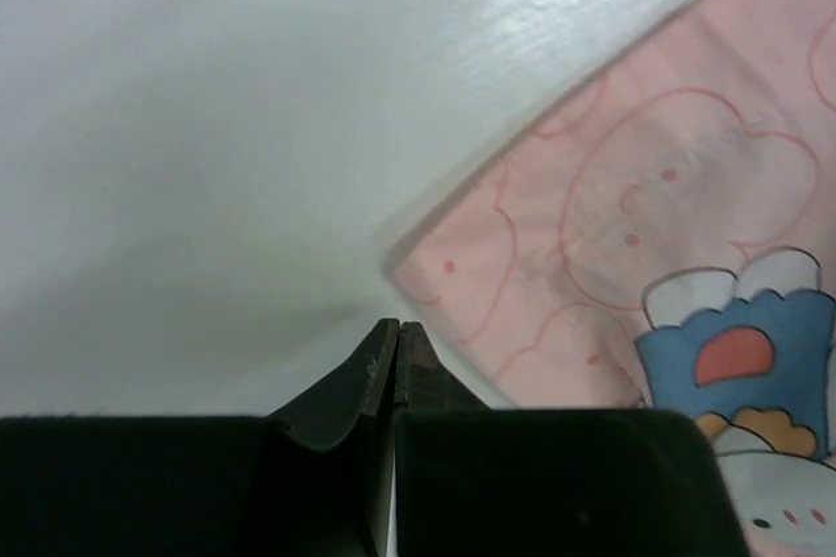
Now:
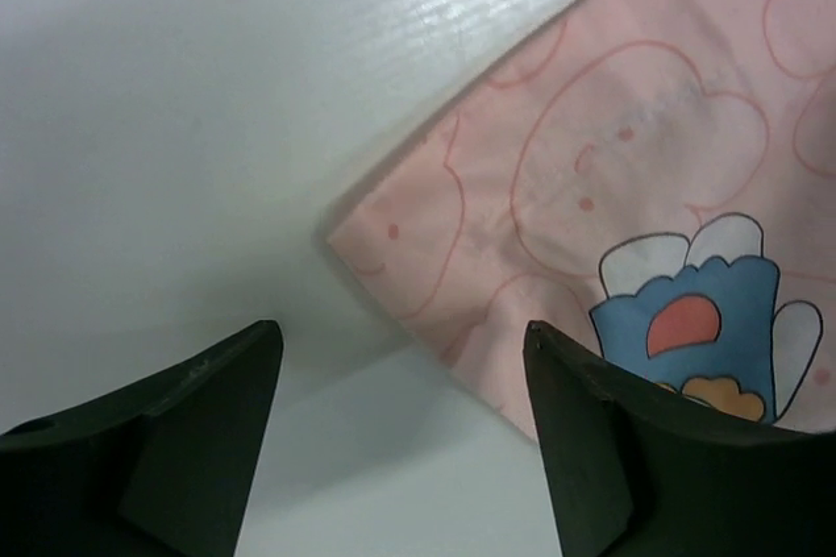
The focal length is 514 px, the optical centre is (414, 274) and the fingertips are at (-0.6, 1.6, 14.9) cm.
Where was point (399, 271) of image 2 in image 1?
[455, 302]
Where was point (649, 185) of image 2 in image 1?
[693, 222]
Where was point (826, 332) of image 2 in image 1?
out of view
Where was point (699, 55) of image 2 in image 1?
[741, 99]
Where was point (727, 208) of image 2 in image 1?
[776, 243]
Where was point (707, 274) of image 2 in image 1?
[759, 307]
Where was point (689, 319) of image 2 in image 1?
[739, 351]
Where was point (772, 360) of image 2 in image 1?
[825, 394]
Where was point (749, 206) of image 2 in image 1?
[802, 240]
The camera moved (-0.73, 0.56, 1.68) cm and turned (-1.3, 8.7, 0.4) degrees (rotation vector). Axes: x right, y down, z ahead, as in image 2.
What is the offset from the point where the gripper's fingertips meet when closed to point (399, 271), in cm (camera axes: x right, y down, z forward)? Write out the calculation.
Same point in image 1: (455, 302)
Lens distortion: small
Corrected for the turn = (455, 302) rotated by (1.3, -8.7, -0.4) degrees = (377, 290)
Parallax in x = 377 − 399 = -22 px
Pixels from centre = 377 − 414 = -37 px
Depth = (focal length × move right − pixels from centre × move ahead) ÷ parallax = (514 × (-0.73) − (-37) × 1.68) ÷ (-22) = (-375.22 − (-62.16)) ÷ (-22) = -313.06 ÷ (-22) = 14.2 cm
Right of the camera = (x − centre x) × depth ÷ focal length = (399 − 414) × 14.2 ÷ 514 = -0.4 cm
Down from the camera = (y − centre y) × depth ÷ focal length = (271 − 274) × 14.2 ÷ 514 = -0.1 cm
Offset = (right, down, depth) − fingertips = (-0.4, -0.1, 14.2) − (-0.6, 1.6, 14.9) = (0.2, -1.7, -0.7) cm
Between the fingers? maybe
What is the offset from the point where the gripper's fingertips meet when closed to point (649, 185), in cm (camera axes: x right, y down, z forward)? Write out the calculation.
Same point in image 1: (693, 222)
Lens distortion: small
Corrected for the turn = (693, 222) rotated by (1.3, -8.7, -0.4) degrees = (599, 212)
Parallax in x = 599 − 649 = -50 px
Pixels from centre = 599 − 414 = 185 px
Depth = (focal length × move right − pixels from centre × move ahead) ÷ parallax = (514 × (-0.73) − 185 × 1.68) ÷ (-50) = (-375.22 − 310.8) ÷ (-50) = -686.02 ÷ (-50) = 13.7 cm
Right of the camera = (x − centre x) × depth ÷ focal length = (649 − 414) × 13.7 ÷ 514 = 6.3 cm
Down from the camera = (y − centre y) × depth ÷ focal length = (185 − 274) × 13.7 ÷ 514 = -2.4 cm
Offset = (right, down, depth) − fingertips = (6.3, -2.4, 13.7) − (-0.6, 1.6, 14.9) = (6.9, -4.0, -1.2) cm
Between the fingers? no
